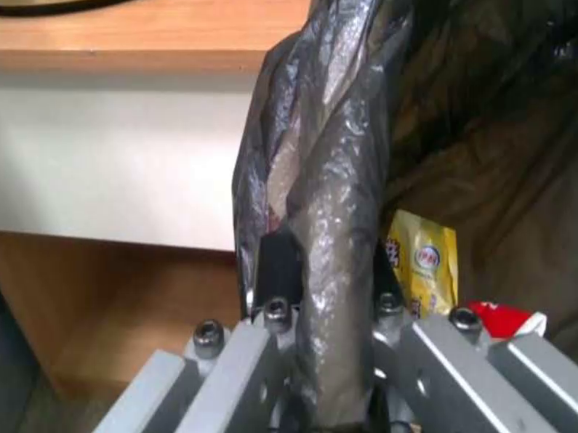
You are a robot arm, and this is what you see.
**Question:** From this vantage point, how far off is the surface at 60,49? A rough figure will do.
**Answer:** 0.25 m.

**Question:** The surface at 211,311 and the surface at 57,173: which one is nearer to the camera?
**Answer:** The surface at 57,173.

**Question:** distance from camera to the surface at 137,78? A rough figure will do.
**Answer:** 0.27 m.

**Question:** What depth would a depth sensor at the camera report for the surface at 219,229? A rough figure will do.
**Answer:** 0.34 m.

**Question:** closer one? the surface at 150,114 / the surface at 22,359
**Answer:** The surface at 150,114.

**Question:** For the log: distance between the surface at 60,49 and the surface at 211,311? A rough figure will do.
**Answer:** 0.40 m.

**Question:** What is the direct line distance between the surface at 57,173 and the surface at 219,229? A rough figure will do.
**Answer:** 0.16 m.

